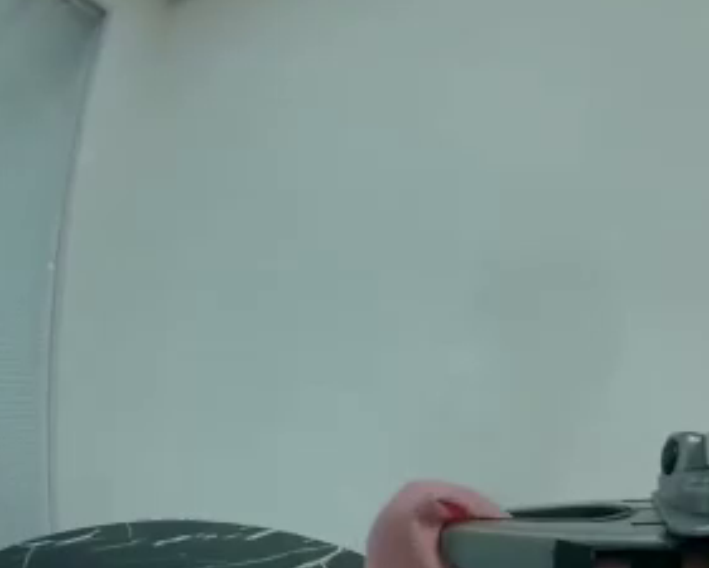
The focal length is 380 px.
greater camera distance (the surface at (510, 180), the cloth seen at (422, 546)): the surface at (510, 180)
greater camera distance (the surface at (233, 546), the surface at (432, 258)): the surface at (432, 258)
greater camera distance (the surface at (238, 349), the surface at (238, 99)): the surface at (238, 99)
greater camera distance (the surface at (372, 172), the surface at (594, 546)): the surface at (372, 172)
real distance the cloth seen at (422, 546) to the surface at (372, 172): 93.8 cm
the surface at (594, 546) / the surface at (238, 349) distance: 90.3 cm
